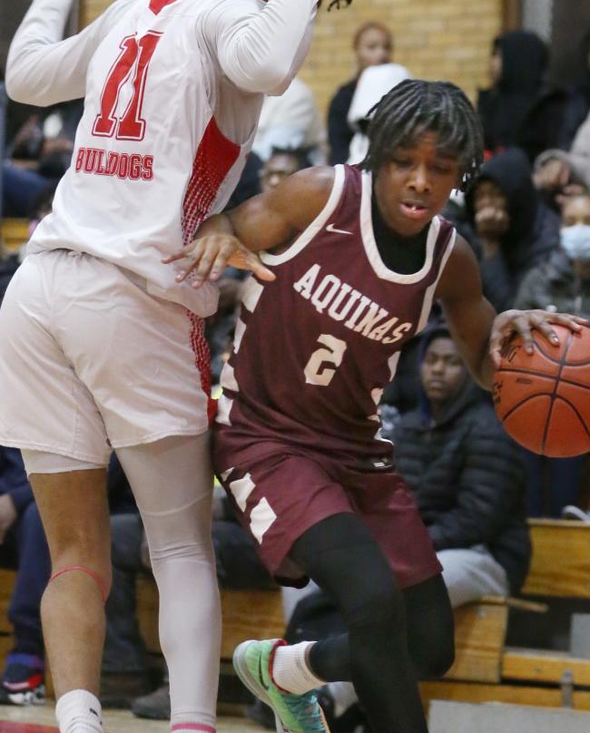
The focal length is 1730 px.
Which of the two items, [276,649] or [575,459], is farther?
[575,459]

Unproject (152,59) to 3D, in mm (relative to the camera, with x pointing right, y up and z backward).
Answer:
(-291, 626, -3536)

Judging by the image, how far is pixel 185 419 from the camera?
139 inches

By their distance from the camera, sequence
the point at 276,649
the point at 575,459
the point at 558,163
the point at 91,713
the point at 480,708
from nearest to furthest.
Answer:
the point at 91,713
the point at 276,649
the point at 480,708
the point at 575,459
the point at 558,163

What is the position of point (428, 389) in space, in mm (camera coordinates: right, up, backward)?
(547, -95, -7057)

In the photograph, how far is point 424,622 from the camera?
3.70 metres

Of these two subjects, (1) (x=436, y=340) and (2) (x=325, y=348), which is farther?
(1) (x=436, y=340)

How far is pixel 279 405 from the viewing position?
367 cm

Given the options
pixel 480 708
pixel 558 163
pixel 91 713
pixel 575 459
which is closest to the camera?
pixel 91 713

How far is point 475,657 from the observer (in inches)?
262

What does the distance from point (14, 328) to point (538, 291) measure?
4759 millimetres

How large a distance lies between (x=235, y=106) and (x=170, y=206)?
0.30 meters

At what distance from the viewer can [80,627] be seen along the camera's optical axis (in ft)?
11.3

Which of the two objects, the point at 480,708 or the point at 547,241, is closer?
the point at 480,708

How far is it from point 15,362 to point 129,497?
381 cm

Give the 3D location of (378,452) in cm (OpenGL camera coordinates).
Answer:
(18, -19, -376)

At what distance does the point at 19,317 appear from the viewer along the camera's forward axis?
3.54 meters

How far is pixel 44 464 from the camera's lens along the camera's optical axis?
3514 millimetres

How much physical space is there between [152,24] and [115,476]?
146 inches

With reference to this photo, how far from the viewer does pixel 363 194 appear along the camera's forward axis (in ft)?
12.0

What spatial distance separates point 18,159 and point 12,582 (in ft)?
16.5

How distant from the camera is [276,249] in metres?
3.67

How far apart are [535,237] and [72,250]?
5.33 meters
